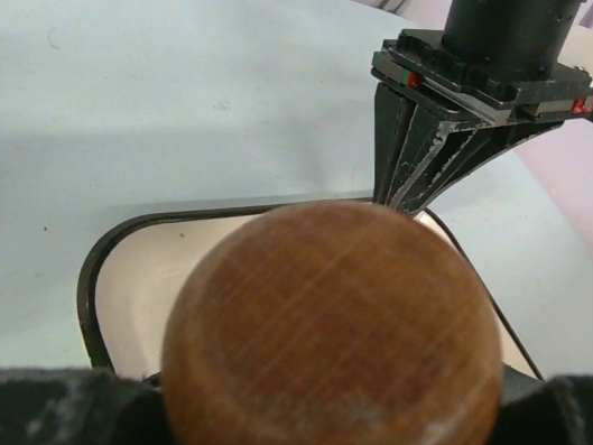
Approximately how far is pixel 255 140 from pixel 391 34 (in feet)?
1.238

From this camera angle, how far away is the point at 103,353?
0.553 feet

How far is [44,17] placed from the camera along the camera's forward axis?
264 mm

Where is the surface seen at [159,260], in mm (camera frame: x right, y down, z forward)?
(-57, 16, 212)

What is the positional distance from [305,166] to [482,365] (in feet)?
0.875

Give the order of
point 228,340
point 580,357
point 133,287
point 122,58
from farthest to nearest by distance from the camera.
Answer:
point 580,357 > point 122,58 > point 133,287 > point 228,340

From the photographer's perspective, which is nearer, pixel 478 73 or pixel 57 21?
pixel 478 73

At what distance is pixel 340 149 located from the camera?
0.363 m

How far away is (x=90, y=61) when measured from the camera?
265 mm

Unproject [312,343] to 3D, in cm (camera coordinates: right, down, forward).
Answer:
(0.2, 1.6, 6.3)

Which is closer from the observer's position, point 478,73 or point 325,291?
point 325,291

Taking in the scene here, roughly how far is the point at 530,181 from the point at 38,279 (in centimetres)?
58.0

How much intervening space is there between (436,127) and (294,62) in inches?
8.54

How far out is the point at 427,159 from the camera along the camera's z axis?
226mm

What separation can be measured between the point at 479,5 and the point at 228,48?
7.76 inches

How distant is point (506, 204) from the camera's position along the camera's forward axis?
49.8 cm

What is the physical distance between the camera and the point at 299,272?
70mm

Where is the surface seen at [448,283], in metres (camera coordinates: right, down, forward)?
(0.023, 0.009, 0.071)

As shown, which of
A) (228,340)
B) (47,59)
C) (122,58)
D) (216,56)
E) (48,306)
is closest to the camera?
(228,340)

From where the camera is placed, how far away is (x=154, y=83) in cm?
28.4

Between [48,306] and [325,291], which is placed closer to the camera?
[325,291]

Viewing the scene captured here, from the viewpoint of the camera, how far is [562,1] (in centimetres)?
19.6

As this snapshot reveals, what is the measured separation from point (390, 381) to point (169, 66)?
0.927 feet
